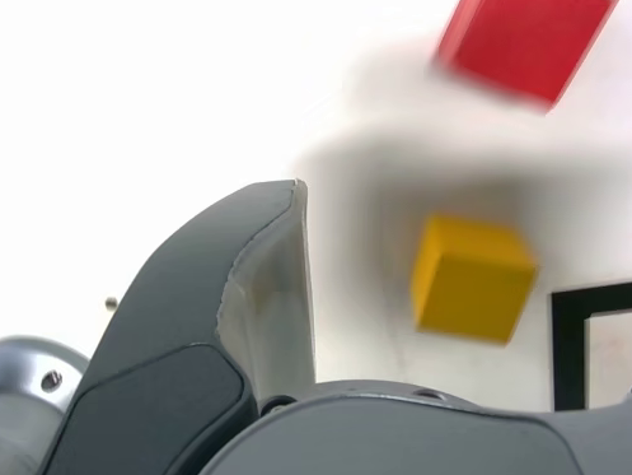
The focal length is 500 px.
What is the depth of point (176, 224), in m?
0.25
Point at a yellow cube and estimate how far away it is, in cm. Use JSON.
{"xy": [473, 278], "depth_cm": 20.1}
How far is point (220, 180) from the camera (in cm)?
24.0
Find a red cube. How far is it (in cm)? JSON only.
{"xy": [527, 26], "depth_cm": 15.9}
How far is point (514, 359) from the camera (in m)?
0.27
